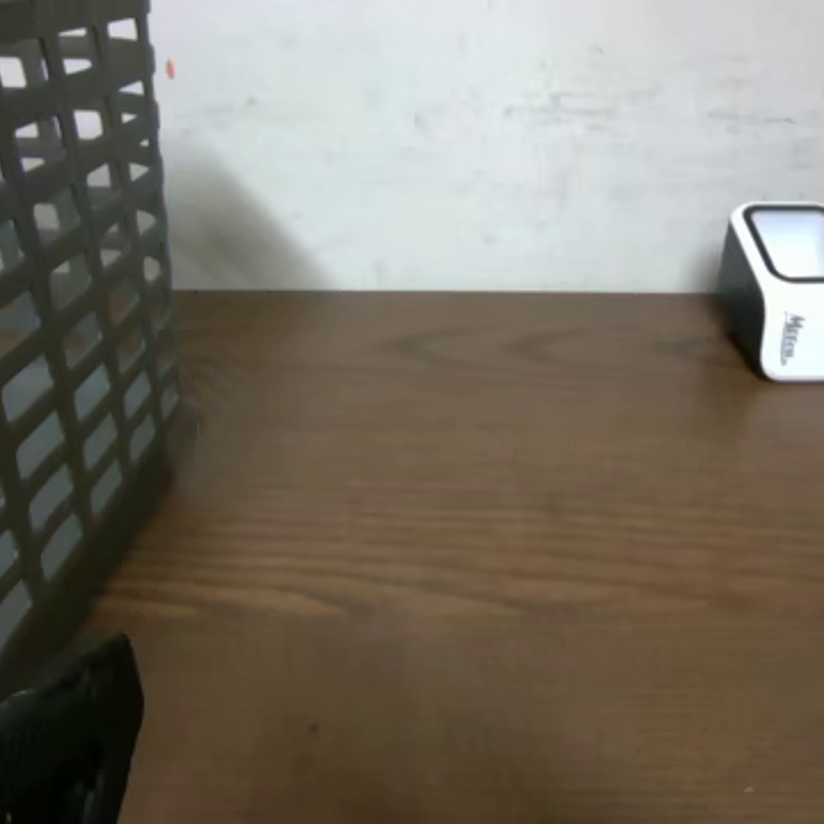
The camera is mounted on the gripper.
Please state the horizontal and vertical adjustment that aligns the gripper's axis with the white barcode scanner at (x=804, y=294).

19.8 cm right / 6.8 cm down

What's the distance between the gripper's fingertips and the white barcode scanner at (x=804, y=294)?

44.0 cm

